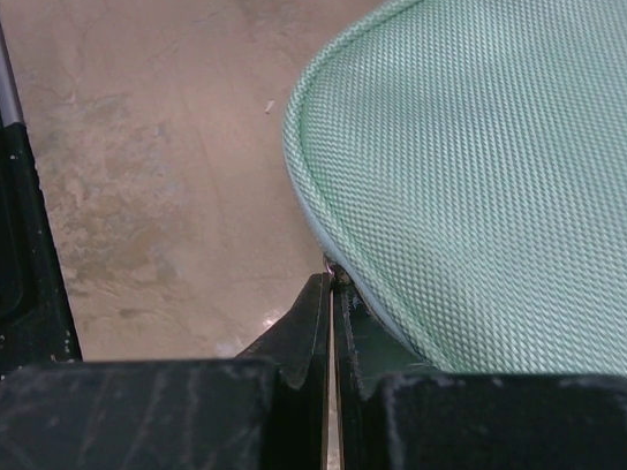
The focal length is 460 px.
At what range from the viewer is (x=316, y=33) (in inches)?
10.37

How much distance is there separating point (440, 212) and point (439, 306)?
0.03 meters

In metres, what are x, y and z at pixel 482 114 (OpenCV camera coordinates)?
(0.052, -0.037, 0.135)

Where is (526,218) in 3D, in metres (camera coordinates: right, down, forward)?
(0.060, -0.005, 0.124)

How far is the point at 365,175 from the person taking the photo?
0.13 metres

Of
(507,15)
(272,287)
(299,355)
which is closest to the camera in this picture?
(299,355)

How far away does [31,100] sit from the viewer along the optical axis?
0.31m

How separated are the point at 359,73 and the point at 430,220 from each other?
54 mm

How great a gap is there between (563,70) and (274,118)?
0.15m

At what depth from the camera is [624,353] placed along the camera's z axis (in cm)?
11.1

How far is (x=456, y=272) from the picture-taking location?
0.12 meters

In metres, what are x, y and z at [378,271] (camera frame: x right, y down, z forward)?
(0.018, 0.010, 0.123)

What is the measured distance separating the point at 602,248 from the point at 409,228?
53 millimetres

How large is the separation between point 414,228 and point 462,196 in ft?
0.06

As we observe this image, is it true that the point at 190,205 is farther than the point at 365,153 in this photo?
Yes

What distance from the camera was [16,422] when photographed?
0.03 m

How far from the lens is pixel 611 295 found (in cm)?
11.6

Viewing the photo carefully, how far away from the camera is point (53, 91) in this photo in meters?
0.30

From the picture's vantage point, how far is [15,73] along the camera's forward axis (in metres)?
0.32

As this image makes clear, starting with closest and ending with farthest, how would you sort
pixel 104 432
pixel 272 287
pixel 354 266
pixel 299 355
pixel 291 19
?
pixel 104 432
pixel 299 355
pixel 354 266
pixel 272 287
pixel 291 19

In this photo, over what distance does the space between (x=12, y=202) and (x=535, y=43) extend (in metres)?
0.28

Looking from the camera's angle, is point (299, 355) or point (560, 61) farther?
point (560, 61)

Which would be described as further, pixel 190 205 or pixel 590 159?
pixel 190 205
